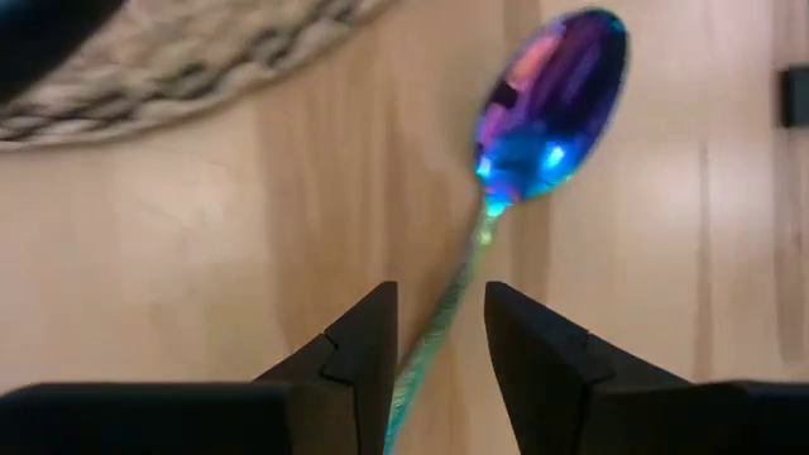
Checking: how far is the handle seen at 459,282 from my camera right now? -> Close to 15.3cm.
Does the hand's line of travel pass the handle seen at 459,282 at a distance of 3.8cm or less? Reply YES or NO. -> YES
